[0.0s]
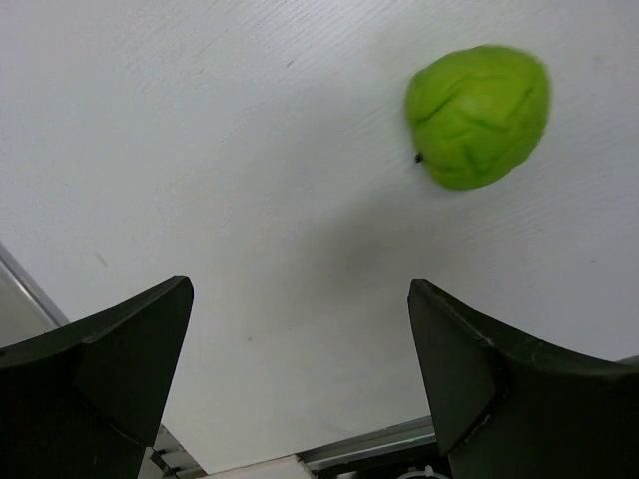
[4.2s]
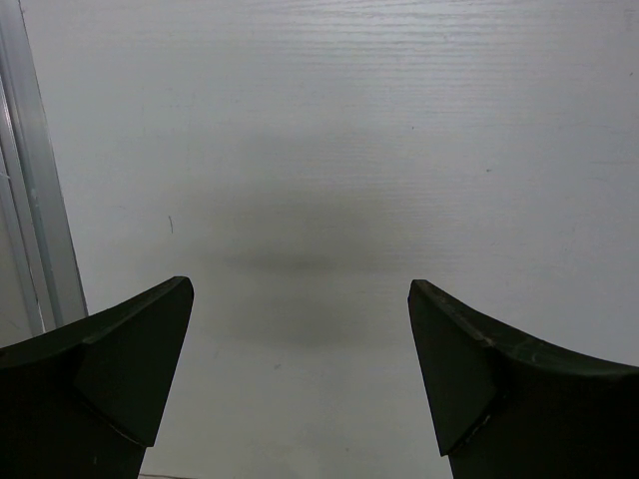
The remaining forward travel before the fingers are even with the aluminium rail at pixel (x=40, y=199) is 13.3 cm.
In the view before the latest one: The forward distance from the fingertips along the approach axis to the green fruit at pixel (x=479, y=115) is 7.4 cm.
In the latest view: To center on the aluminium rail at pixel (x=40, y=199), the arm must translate left.
